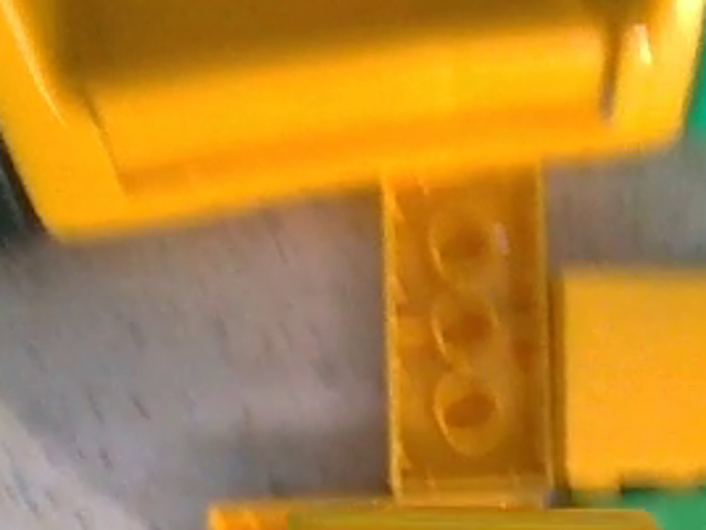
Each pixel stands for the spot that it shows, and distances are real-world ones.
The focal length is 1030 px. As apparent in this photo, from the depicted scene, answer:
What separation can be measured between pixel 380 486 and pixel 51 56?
10.6 centimetres

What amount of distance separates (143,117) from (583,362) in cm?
8.9

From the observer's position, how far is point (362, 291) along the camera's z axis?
221 millimetres

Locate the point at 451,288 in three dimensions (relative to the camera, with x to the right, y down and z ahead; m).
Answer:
(0.020, 0.005, 0.201)

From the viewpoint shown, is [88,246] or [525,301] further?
[88,246]

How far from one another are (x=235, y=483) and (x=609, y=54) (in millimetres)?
114

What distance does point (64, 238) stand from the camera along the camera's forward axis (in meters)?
0.22

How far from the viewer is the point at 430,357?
0.20 metres

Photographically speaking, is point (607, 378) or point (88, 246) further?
point (88, 246)

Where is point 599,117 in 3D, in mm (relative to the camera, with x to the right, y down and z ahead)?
(46, -27, 190)

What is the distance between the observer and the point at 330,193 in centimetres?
22.3

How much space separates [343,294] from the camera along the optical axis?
220 millimetres

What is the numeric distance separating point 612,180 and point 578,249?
0.02 m

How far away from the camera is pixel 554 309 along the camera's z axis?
0.20m

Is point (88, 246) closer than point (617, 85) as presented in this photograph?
No

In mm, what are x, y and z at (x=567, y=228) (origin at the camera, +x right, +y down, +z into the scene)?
(47, -8, 223)

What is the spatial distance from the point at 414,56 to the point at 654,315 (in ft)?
0.21

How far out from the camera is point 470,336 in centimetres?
20.0

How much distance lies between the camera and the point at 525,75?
0.602 feet

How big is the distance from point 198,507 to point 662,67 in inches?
4.99

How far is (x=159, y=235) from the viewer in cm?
22.1
